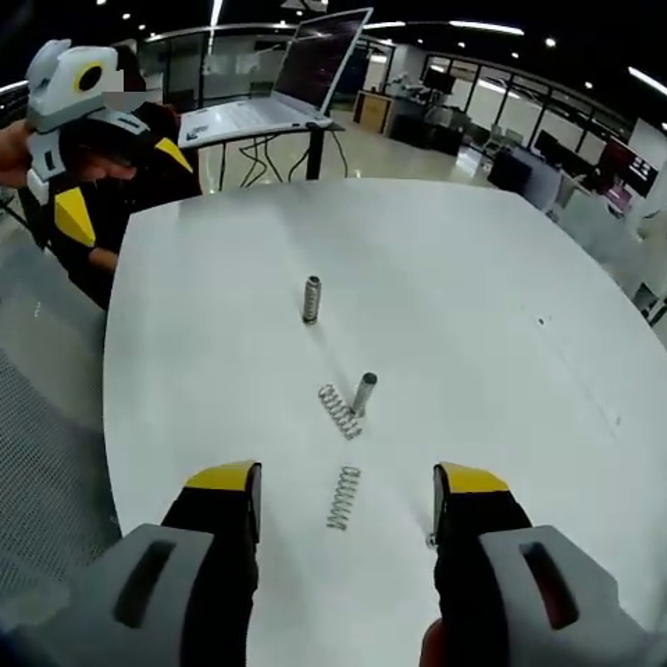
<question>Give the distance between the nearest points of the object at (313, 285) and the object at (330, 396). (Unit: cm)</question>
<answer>~7.4 centimetres</answer>
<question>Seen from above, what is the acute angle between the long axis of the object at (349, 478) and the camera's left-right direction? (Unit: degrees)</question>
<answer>~74 degrees</answer>
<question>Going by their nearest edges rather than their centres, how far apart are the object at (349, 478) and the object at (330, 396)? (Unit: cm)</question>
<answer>~2.7 centimetres</answer>
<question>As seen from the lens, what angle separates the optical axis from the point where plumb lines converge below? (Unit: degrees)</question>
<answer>~40 degrees</answer>
